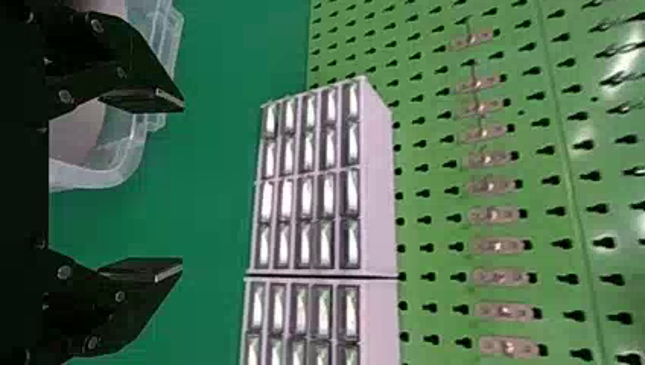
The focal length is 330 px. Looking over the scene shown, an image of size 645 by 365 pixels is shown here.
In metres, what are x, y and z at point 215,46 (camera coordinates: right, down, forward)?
(-0.192, -0.246, 0.576)

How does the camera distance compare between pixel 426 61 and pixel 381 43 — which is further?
pixel 381 43

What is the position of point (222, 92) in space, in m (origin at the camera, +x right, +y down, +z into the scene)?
(-0.179, -0.166, 0.580)

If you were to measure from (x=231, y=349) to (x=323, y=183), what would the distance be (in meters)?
0.30

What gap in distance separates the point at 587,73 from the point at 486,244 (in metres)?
0.32

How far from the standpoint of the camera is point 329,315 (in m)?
0.47

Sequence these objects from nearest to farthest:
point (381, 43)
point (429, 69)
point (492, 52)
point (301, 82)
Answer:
point (492, 52), point (429, 69), point (381, 43), point (301, 82)

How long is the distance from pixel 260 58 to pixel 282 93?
8.8cm

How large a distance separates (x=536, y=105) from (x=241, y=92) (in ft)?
1.71

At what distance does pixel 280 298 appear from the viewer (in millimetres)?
517

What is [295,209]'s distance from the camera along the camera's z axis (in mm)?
551

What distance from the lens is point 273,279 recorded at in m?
0.54

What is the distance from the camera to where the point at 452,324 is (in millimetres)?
529

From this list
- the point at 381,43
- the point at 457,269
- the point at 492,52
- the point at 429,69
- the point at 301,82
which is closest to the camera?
the point at 457,269

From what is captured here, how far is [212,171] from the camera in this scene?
53.7 cm

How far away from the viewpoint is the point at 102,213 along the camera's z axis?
383 mm

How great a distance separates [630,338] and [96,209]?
68.8cm

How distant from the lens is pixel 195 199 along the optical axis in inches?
19.70

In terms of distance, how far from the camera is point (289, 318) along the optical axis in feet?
1.63

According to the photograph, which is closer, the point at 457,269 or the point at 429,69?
the point at 457,269

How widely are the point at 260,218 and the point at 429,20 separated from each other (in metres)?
0.54

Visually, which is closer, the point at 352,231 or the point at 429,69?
the point at 352,231

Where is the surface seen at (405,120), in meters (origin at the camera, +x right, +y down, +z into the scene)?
(0.164, -0.131, 0.664)
